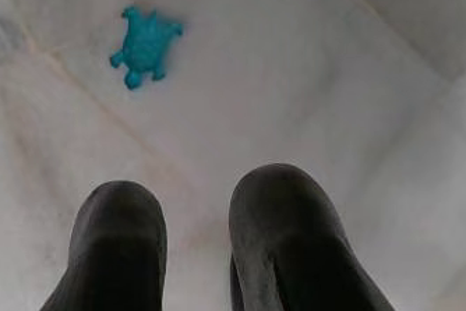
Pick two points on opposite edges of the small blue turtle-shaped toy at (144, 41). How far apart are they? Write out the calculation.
Actual size: about 9.3 cm
Opposite edges: (127, 87), (157, 11)
Apparent size = sqrt((157 - 127)^2 + (87 - 11)^2) = 82 px
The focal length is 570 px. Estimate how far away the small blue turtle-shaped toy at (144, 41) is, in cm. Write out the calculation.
Depth = focal length * actual size / apparent size = 570 * 9.3 / 82 = 64.6 cm
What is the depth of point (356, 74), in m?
0.650
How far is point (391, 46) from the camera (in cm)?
64.7
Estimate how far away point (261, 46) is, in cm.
65.8
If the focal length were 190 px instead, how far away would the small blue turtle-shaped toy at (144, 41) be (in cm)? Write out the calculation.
Depth = focal length * actual size / apparent size = 190 * 9.3 / 82 = 21.5 cm
